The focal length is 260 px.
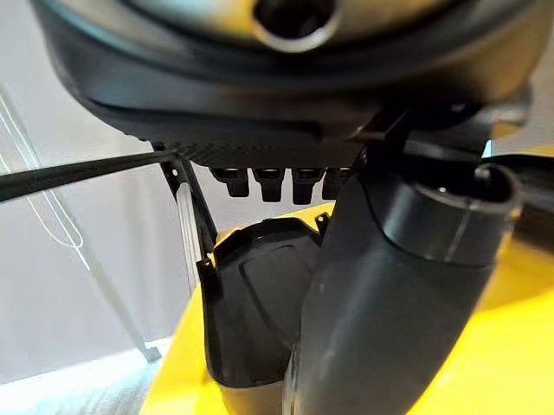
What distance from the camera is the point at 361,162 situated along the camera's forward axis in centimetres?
6.1

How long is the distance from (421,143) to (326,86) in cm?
2.3

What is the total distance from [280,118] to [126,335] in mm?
1175

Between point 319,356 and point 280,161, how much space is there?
0.061m

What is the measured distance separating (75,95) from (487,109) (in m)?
0.084

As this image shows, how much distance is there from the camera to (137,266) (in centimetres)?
86.7

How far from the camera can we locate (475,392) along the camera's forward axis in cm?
14.8

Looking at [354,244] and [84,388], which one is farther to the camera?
[84,388]

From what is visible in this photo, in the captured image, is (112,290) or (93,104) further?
(112,290)

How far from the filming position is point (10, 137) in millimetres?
702

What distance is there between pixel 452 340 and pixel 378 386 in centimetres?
2.3

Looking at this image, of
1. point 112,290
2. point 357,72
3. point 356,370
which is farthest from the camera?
point 112,290

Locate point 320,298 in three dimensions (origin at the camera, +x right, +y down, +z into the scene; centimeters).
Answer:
(0.8, 2.2, 7.0)

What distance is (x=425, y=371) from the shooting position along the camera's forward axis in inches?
2.56

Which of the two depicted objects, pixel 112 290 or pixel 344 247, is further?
pixel 112 290

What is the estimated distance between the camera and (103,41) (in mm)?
43

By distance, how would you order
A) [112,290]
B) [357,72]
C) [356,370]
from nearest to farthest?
[357,72] → [356,370] → [112,290]

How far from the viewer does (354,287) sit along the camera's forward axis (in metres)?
0.061

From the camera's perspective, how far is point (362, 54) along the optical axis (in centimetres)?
4.3

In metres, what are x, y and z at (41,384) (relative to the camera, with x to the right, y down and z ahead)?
(-0.942, 0.635, 0.974)

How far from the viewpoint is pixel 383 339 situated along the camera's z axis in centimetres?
6.3

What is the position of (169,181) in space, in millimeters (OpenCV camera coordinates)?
(-216, -65, 474)
